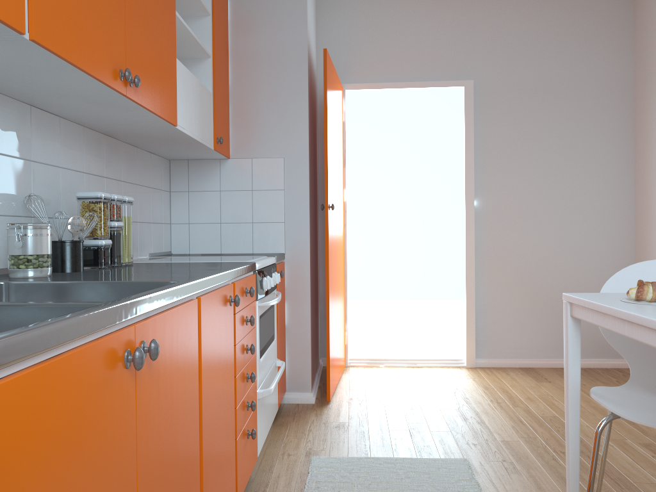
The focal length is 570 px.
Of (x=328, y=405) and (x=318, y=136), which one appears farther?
(x=318, y=136)

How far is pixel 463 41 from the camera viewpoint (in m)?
4.08

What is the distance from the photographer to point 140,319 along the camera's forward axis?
1073mm

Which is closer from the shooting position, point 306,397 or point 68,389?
point 68,389

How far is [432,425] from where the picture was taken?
2871 millimetres

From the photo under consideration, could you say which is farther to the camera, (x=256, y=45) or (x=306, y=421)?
(x=256, y=45)

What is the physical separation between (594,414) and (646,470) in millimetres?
716

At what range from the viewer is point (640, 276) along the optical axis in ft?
6.73

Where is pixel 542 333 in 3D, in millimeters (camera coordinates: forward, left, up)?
(4064, -1661, -671)

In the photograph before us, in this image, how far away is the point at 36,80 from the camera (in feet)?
5.21

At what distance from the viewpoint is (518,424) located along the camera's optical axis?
2866 mm

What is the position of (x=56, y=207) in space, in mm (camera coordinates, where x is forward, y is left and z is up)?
(2042, 914, 117)

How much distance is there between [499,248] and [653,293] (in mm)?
2539

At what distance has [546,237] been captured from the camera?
4.06m

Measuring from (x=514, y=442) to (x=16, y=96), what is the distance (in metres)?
2.46

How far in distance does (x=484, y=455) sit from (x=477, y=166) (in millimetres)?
2221

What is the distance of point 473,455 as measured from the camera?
2.48 metres

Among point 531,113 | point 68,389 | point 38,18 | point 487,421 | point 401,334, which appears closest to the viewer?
point 68,389

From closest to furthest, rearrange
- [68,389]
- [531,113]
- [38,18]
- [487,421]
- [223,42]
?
[68,389] < [38,18] < [487,421] < [223,42] < [531,113]

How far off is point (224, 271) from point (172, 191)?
171 cm

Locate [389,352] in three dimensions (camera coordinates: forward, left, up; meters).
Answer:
(9.80, -1.35, -1.94)

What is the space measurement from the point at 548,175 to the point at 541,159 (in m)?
0.12

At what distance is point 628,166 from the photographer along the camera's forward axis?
13.2ft
